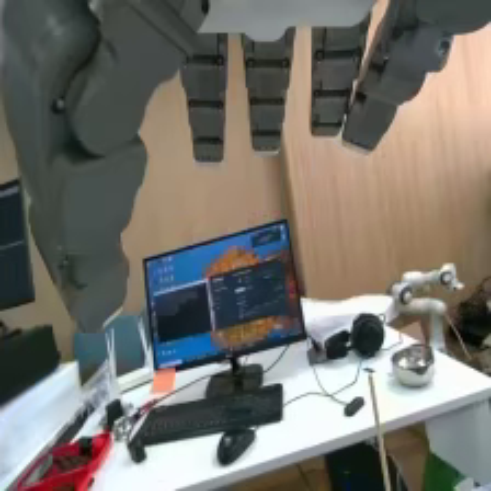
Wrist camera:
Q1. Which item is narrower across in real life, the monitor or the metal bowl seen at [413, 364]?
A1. metal bowl

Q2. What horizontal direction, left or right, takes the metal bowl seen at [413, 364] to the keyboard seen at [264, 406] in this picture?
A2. left

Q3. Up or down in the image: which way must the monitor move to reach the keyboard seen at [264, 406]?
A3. down

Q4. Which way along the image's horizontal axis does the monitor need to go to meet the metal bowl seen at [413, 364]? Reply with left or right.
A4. right

